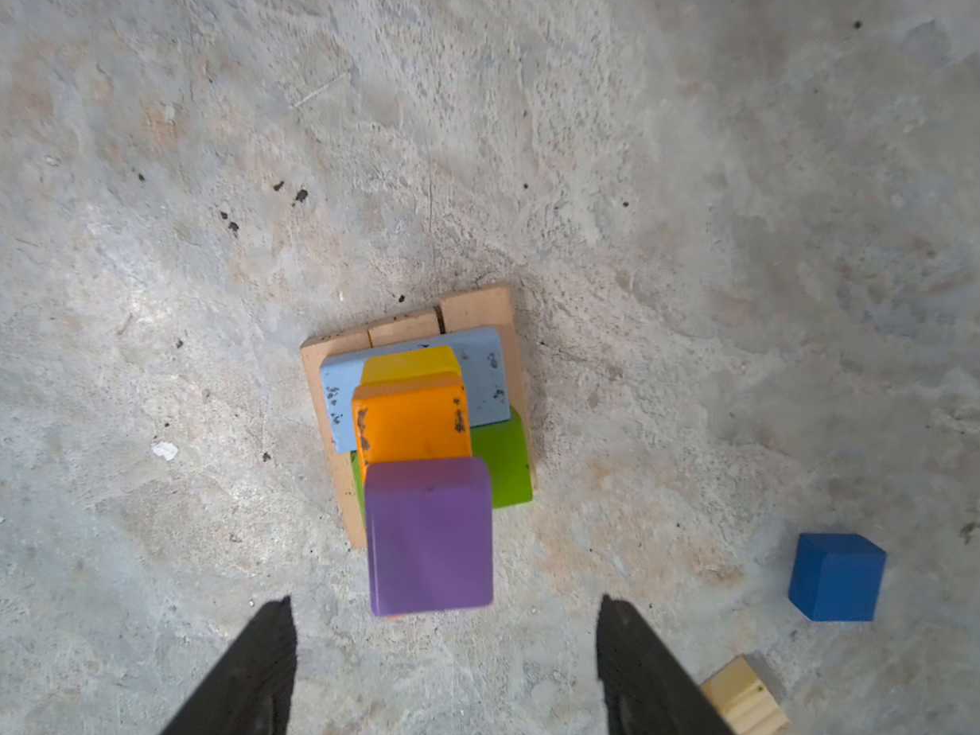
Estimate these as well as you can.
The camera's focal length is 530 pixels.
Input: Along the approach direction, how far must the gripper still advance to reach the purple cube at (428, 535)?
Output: approximately 2.8 cm
